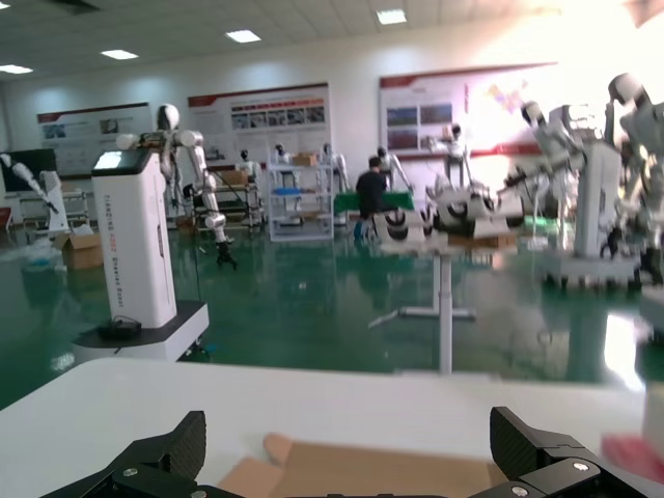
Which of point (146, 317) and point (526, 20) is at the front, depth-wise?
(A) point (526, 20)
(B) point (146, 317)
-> B
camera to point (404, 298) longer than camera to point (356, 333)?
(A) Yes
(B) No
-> A
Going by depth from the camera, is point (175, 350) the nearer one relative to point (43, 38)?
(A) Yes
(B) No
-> A
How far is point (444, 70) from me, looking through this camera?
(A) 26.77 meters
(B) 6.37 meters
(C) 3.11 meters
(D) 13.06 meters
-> B
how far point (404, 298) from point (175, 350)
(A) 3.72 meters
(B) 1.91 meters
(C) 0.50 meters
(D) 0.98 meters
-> B
